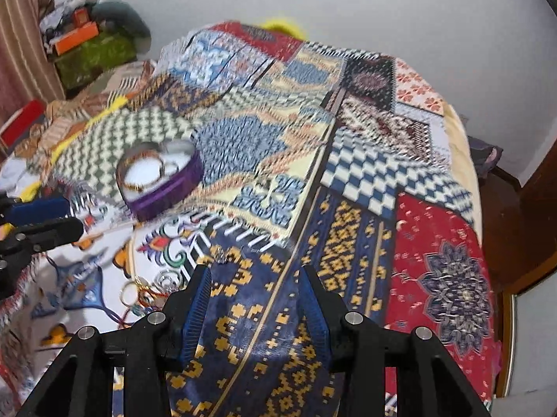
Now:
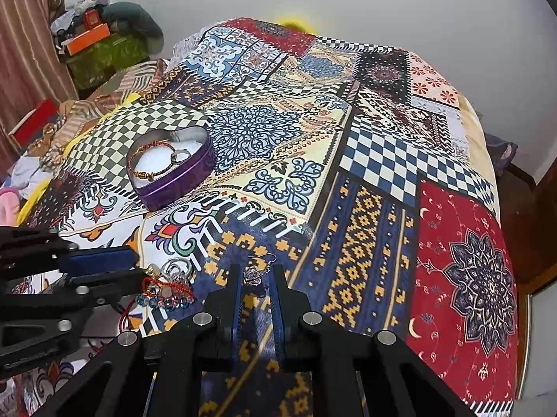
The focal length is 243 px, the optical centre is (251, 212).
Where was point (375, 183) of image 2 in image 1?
[355, 197]
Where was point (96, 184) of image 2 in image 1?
[86, 193]
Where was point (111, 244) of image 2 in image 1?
[104, 254]
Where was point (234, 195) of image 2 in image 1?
[221, 211]
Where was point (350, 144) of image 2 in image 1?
[331, 159]
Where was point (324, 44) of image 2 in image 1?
[311, 50]
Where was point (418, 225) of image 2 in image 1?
[394, 237]
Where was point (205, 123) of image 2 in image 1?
[192, 134]
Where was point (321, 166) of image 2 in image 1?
[303, 182]
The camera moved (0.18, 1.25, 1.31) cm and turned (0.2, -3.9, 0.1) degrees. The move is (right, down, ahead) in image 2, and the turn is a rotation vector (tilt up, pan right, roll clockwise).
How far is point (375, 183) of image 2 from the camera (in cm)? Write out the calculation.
Same point in image 1: (355, 197)
Lens distortion: too large to triangulate
Depth by eye ≈ 19.5 cm
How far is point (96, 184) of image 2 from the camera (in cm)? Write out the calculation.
Same point in image 1: (86, 193)
Lens distortion: too large to triangulate
Depth by eye ≈ 26.0 cm
